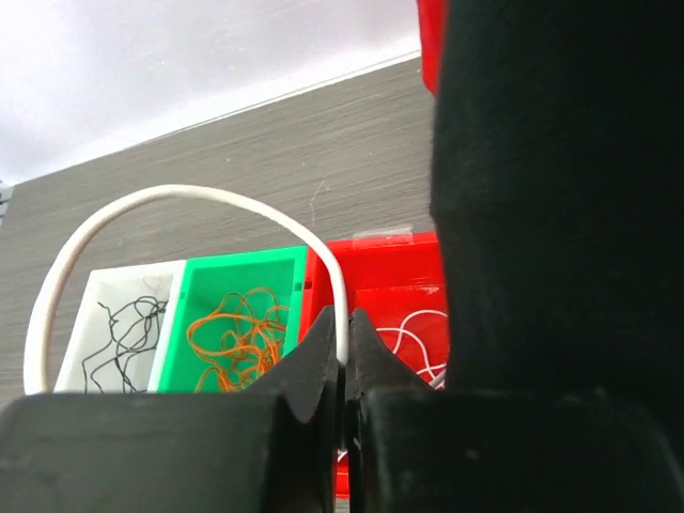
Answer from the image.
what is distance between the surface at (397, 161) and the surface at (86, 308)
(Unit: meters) I get 0.331 meters.
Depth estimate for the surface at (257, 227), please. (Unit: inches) 19.7 inches.
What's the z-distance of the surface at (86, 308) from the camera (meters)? Close to 0.441 meters.
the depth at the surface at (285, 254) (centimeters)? Roughly 37.0 centimeters from the viewpoint.
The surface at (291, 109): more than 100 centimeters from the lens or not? no
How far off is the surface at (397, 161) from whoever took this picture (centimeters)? Roughly 46.1 centimeters from the viewpoint.
